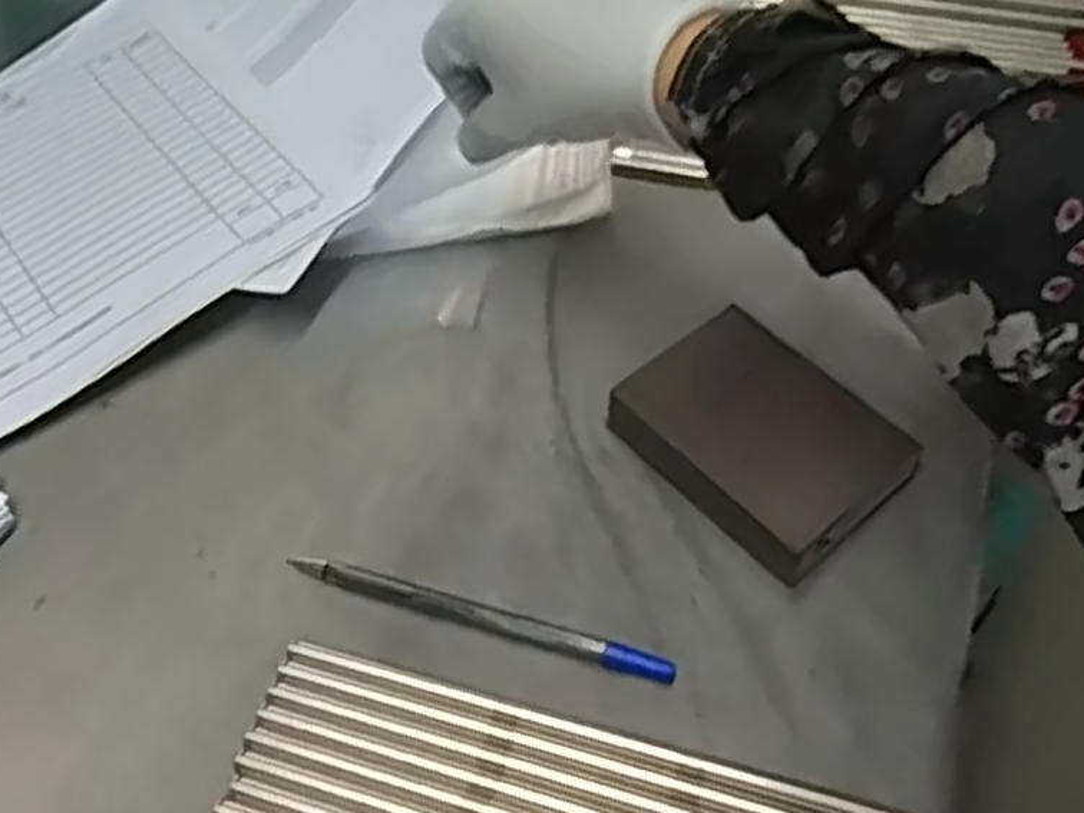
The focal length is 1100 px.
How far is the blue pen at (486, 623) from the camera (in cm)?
38.1
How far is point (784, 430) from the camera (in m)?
0.398
